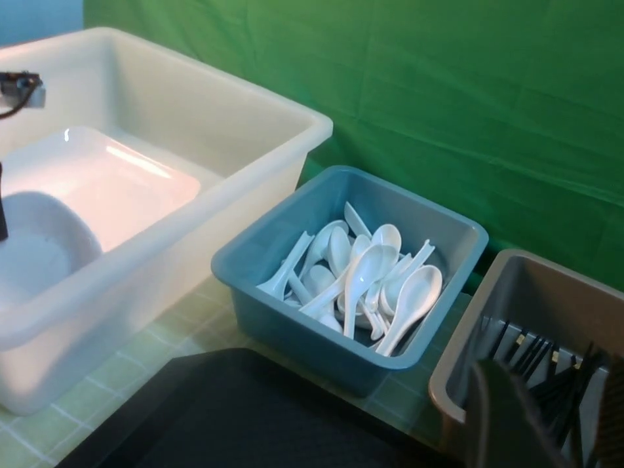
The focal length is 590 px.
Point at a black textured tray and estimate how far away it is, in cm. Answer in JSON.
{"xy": [228, 415], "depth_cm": 55.9}
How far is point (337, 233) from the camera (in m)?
0.729
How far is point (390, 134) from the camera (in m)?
0.757
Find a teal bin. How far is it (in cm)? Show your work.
Pixel: (333, 354)
Edges: (258, 220), (440, 323)
Size in pixels = sqrt((440 - 258)^2 + (323 - 220)^2) = 209 px
True size ≈ 22.0 cm
Distance from the camera = focal length * true size / size in pixels = 590 * 22.0 / 209 = 62.1 cm
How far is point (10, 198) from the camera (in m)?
0.532
